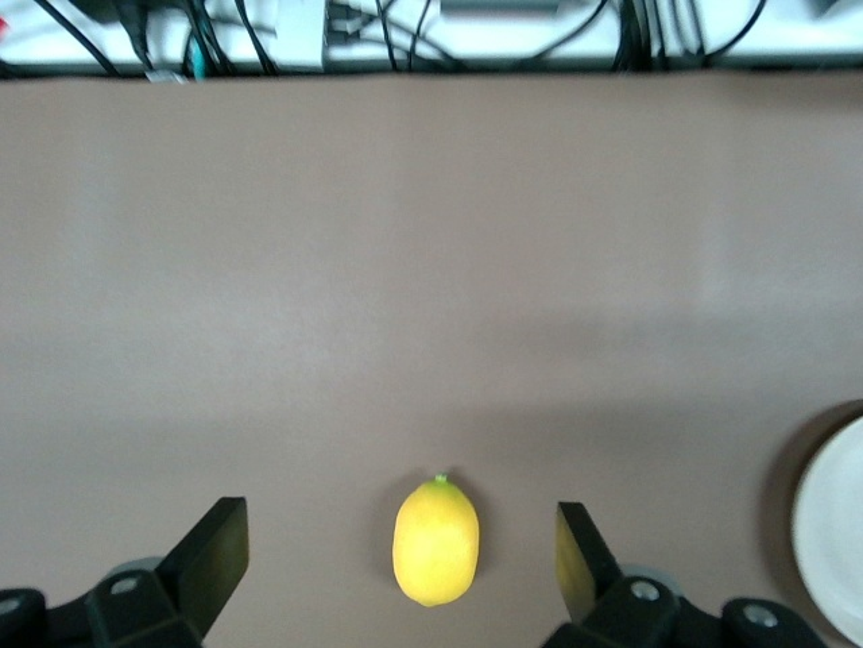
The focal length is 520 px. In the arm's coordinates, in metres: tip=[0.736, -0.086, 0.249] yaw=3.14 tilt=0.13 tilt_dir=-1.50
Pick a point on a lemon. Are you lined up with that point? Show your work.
Lemon: pixel (436, 539)
Going straight down, the gripper lands at: (427, 421)
Error right in the picture ≈ 0.006 m
Error up in the picture ≈ -0.073 m
Picture right, in the arm's axes = (cos(yaw), sin(yaw)) = (cos(3.14), sin(3.14)) = (-1.000, 0.002)
Picture up, in the arm's axes = (-sin(yaw), cos(yaw)) = (-0.002, -1.000)
Move = error right × picture right + error up × picture up = 0.006 × (-1.000, 0.002) + (-0.073) × (-0.002, -1.000) = (-0.006, 0.073) m
New position = tip + move = (0.736, -0.086) + (-0.006, 0.073) = (0.730, -0.013) m
Length of the move = √((-0.006)² + 0.073²) = 0.073 m
Lined up (within 0.02 m)? 0.073 ≥ 0.02, so no
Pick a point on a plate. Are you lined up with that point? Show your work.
Plate: pixel (828, 502)
Going straight down, the gripper lands at: (427, 421)
Error right in the picture ≈ 0.302 m
Error up in the picture ≈ -0.067 m
Picture right, in the arm's axes = (cos(yaw), sin(yaw)) = (cos(3.14), sin(3.14)) = (-1.000, 0.002)
Picture up, in the arm's axes = (-sin(yaw), cos(yaw)) = (-0.002, -1.000)
Move = error right × picture right + error up × picture up = 0.302 × (-1.000, 0.002) + (-0.067) × (-0.002, -1.000) = (-0.302, 0.068) m
New position = tip + move = (0.736, -0.086) + (-0.302, 0.068) = (0.434, -0.018) m
Length of the move = √((-0.302)² + 0.068²) = 0.310 m
Lined up (within 0.02 m)? 0.310 ≥ 0.02, so no
